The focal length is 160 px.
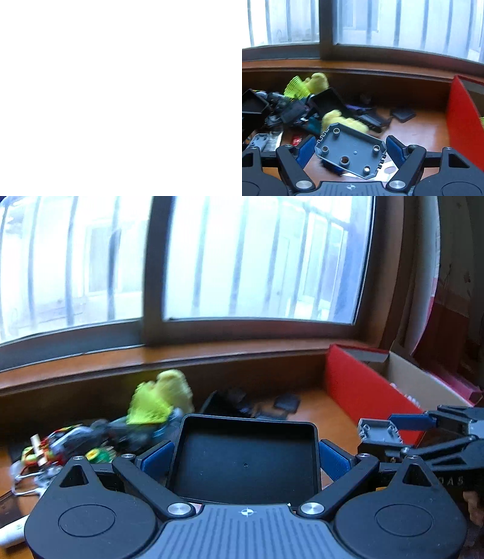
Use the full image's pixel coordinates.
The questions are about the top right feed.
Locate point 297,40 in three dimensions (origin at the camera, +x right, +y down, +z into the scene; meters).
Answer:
(-0.289, -0.261, 0.634)

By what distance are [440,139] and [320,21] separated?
0.489 meters

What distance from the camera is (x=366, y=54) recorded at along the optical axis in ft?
1.672

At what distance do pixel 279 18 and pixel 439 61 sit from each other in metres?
0.688

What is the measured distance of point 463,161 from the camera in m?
0.069

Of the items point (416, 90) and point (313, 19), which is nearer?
point (416, 90)

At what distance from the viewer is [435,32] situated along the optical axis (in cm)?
59.3

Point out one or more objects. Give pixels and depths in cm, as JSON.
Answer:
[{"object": "red box", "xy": [465, 122], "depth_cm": 27.2}, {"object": "cluttered desk", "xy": [424, 126], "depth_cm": 38.4}]

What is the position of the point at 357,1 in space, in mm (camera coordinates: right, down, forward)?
(-15, -387, 550)

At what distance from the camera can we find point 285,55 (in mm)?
552

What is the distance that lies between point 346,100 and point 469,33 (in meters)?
0.633

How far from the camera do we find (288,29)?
1.996ft

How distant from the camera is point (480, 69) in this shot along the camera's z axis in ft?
1.640

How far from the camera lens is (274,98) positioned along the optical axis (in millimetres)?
352

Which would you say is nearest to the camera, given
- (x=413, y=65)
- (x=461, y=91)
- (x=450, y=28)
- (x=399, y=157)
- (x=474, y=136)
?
(x=399, y=157)

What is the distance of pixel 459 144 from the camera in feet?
0.871

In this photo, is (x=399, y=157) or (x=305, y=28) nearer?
(x=399, y=157)

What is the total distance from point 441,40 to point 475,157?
569 mm
